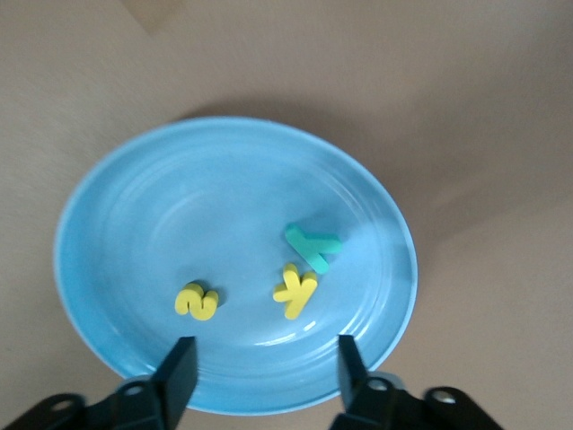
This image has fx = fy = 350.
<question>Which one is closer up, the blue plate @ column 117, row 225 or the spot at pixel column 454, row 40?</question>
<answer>the spot at pixel column 454, row 40</answer>
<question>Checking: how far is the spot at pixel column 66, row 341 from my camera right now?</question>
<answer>0.238 metres</answer>
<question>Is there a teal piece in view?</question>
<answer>Yes, there is.</answer>
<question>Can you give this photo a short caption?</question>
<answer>Small colorful pieces on a blue plate</answer>
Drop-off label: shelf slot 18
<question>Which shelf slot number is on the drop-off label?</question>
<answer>Slot 18</answer>
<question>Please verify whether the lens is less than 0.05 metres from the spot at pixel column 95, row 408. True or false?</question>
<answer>false</answer>
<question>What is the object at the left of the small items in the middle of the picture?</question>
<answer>It is a small yellow piece with a curved, wavy shape.</answer>
